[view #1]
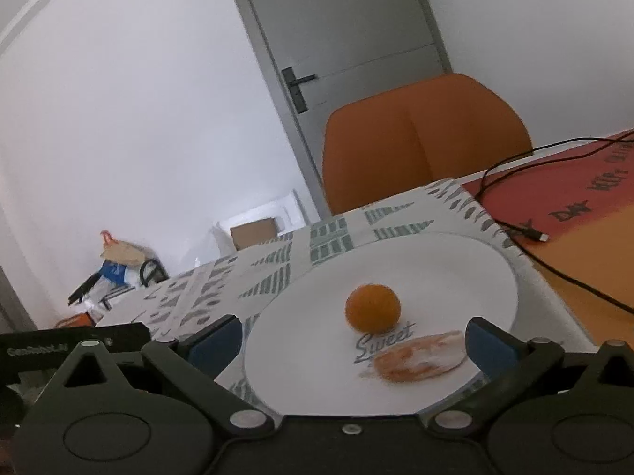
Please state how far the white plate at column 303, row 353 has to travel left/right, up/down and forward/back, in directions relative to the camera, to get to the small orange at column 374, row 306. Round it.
right 6 cm / up 4 cm / back 1 cm
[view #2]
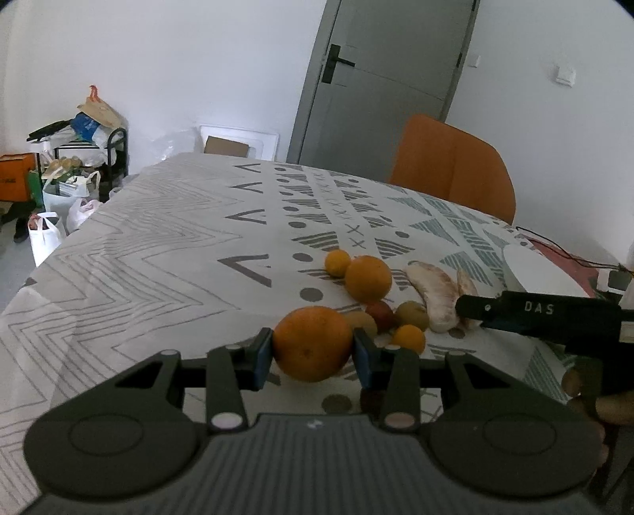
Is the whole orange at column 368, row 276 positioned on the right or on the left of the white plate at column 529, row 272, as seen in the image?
left
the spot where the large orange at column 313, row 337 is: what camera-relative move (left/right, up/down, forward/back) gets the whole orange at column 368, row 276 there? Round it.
left 4 cm / down 2 cm / back 10 cm
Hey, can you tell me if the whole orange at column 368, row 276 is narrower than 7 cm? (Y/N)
Y
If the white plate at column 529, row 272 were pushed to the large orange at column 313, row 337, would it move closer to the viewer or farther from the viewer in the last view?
closer
